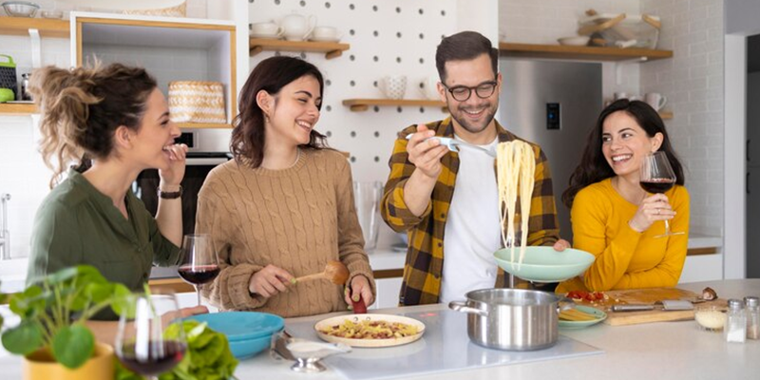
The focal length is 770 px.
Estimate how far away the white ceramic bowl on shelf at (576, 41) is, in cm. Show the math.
Edge pixels: (557, 40), (589, 40)
Actual size ~ 21.7 cm
Size in the image = 589 - 557 = 32 px
Distance from the camera = focal length * actual size / size in the image = 770 * 21.7 / 32 = 522.2 cm
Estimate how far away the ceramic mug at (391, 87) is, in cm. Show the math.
Edge pixels: (378, 85), (407, 85)
Actual size ~ 16.0 cm
Size in the image = 407 - 378 = 29 px
Distance from the camera = focal length * actual size / size in the image = 770 * 16.0 / 29 = 424.8 cm
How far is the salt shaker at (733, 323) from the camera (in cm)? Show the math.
Edge pixels: (736, 299), (735, 342)
Actual size ~ 11.0 cm
Size in the image = sqrt((736 - 735)**2 + (342 - 299)**2) = 43 px
Distance from the camera = focal length * actual size / size in the image = 770 * 11.0 / 43 = 197.0 cm
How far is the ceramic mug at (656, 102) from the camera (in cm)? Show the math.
Edge pixels: (646, 93), (663, 107)
Actual size ~ 15.5 cm
Size in the image = sqrt((663 - 646)**2 + (107 - 93)**2) = 22 px
Distance from the camera = focal length * actual size / size in the image = 770 * 15.5 / 22 = 542.5 cm
